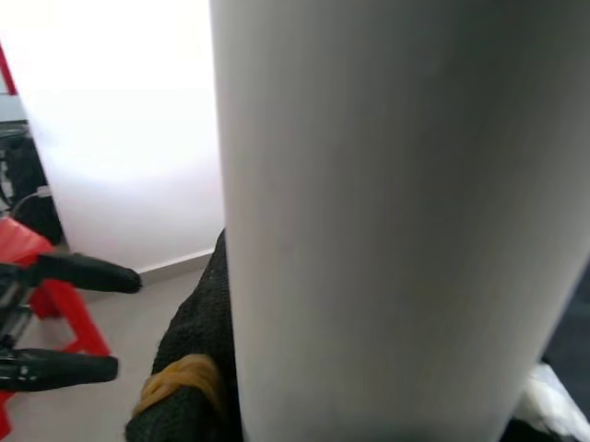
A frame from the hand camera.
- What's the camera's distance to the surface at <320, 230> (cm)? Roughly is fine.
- 5 centimetres or so.
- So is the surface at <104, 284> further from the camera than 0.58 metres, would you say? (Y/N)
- N
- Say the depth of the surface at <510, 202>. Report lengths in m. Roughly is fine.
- I'd say 0.04 metres.
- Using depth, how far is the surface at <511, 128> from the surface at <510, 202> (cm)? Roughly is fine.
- Best guess: 1 centimetre.
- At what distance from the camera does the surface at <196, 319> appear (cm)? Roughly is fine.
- Close to 7 centimetres.
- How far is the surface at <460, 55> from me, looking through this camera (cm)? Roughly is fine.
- I'd say 4 centimetres.
